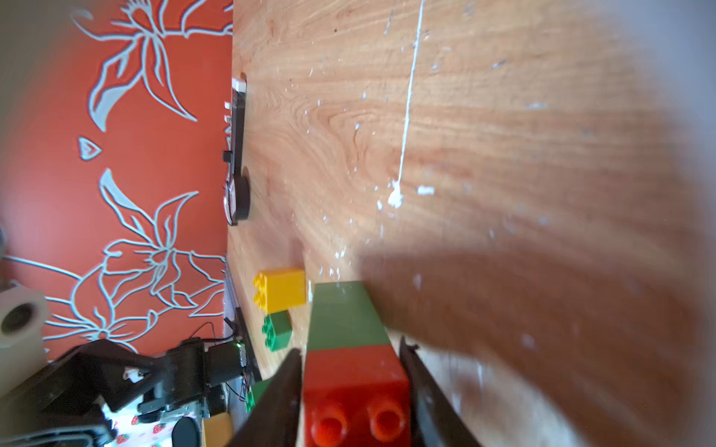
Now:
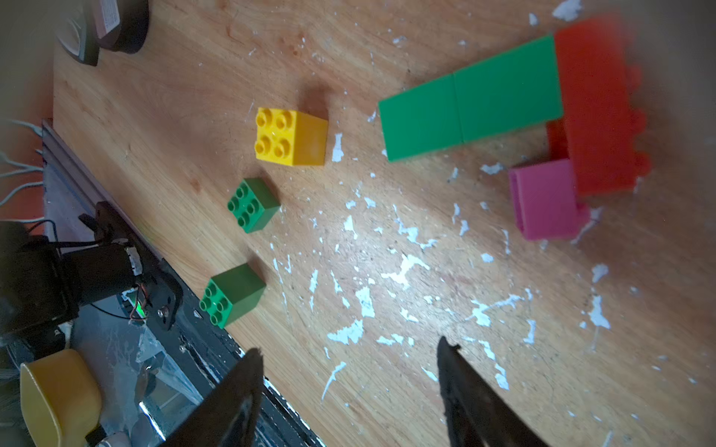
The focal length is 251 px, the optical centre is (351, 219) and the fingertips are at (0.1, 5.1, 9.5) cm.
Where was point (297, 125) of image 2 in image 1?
[268, 285]
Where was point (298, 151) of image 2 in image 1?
[272, 301]
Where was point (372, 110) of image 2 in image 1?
[320, 266]
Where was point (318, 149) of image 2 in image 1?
[300, 291]
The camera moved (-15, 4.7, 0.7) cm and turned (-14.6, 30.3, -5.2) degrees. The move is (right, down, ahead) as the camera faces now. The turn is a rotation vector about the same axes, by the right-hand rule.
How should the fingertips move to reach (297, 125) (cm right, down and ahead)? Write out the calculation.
In image 1: (268, 285)
Lens distortion: small
With the camera's turn undone = (268, 285) rotated by (14.6, -30.3, 5.2) degrees = (69, 213)
Disparity in x = 69 - 297 = -228 px
Pixels from centre = 69 - 351 = -282 px
Depth = (focal length * move right - pixels from centre * move ahead) / disparity = (251 * (-15) - (-282) * 0.7) / (-228) = (-3765 - (-197.4)) / (-228) = -3567.6 / (-228) = 15.6 cm
Right of the camera: about -3.3 cm
Down from the camera: about -5.5 cm
From the fingertips = (right, down, depth) - fingertips = (-3.3, -5.5, 15.6) - (0.1, 5.1, 9.5) = (-3.4, -10.6, 6.1) cm
Would the fingertips close on that exact spot? no
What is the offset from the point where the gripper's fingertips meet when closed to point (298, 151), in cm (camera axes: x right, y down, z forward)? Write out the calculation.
In image 1: (272, 301)
Lens distortion: small
With the camera's turn undone = (272, 301) rotated by (14.6, -30.3, 5.2) degrees = (78, 234)
Disparity in x = 78 - 298 = -220 px
Pixels from centre = 78 - 351 = -273 px
Depth = (focal length * move right - pixels from centre * move ahead) / disparity = (251 * (-15) - (-273) * 0.7) / (-220) = (-3765 - (-191.1)) / (-220) = -3573.9 / (-220) = 16.2 cm
Right of the camera: about -3.4 cm
Down from the camera: about -4.1 cm
From the fingertips = (right, down, depth) - fingertips = (-3.4, -4.1, 16.2) - (0.1, 5.1, 9.5) = (-3.5, -9.2, 6.7) cm
Would the fingertips close on that exact spot? no
